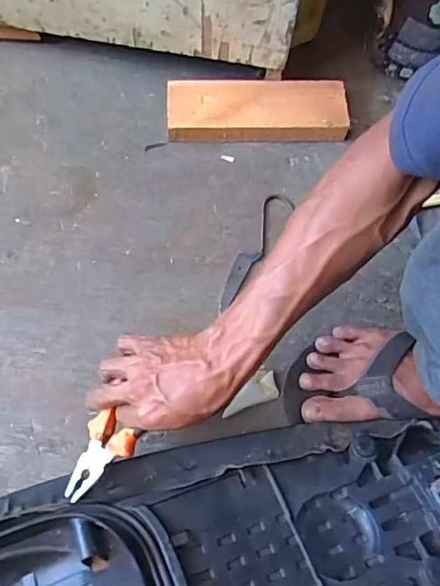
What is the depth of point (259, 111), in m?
0.707
